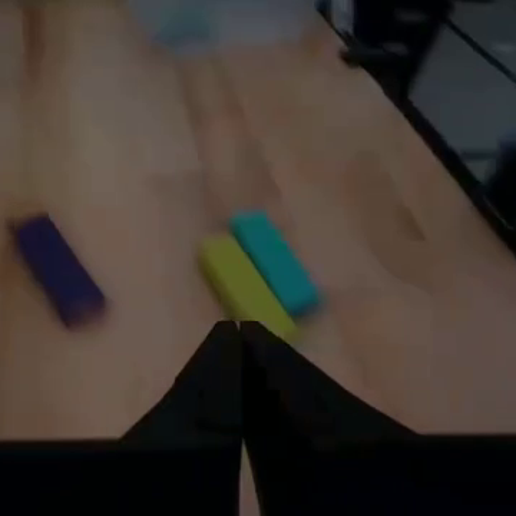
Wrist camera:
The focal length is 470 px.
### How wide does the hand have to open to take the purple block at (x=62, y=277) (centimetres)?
approx. 2.4 centimetres

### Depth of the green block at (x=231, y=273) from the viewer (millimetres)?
approx. 264 millimetres

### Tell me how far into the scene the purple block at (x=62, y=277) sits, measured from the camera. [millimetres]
approx. 254 millimetres

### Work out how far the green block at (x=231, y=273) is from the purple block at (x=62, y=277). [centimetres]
approx. 9.4 centimetres

